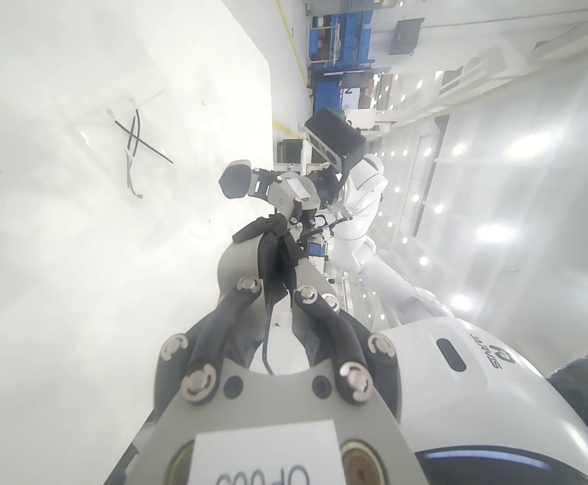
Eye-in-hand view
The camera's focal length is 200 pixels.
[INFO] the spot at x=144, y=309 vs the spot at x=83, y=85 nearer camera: spot at x=83, y=85
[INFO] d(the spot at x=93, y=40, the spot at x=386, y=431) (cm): 35
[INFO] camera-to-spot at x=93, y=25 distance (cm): 19
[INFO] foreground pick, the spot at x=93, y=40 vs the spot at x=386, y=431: spot at x=386, y=431
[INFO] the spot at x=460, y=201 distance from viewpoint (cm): 464
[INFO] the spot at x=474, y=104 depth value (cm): 428
